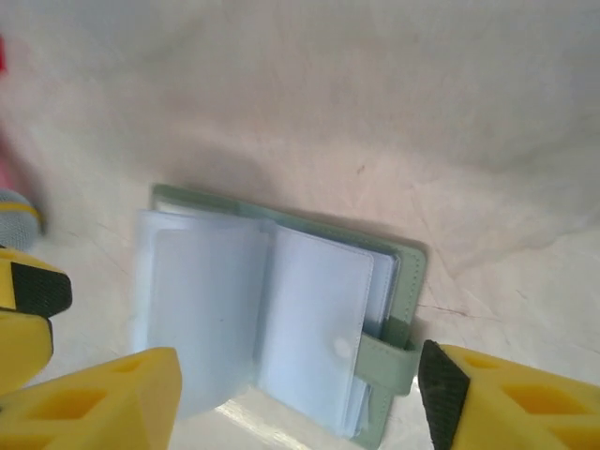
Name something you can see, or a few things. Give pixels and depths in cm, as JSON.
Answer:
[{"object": "tab strap", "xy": [389, 360], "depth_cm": 16.1}]

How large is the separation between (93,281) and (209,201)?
144 mm

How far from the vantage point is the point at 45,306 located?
0.155 m

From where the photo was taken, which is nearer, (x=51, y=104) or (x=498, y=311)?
(x=498, y=311)

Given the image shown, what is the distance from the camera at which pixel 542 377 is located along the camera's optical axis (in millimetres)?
70

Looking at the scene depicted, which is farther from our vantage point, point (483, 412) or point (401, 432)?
point (401, 432)

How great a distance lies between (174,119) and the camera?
8.70 inches

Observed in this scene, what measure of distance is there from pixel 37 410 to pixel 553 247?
0.526 ft

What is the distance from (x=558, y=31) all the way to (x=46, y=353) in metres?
0.199

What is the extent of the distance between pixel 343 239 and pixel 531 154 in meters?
0.082

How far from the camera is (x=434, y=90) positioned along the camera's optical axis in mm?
149

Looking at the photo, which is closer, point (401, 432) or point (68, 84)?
point (401, 432)

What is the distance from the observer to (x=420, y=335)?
6.47 inches

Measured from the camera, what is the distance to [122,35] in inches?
9.22

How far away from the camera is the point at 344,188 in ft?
0.569

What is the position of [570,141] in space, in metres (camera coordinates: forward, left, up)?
(0.129, -0.097, 0.030)

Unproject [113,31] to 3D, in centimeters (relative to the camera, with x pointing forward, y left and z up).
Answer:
(23.8, 11.8, 12.7)

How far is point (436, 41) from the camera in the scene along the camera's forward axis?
5.76 inches
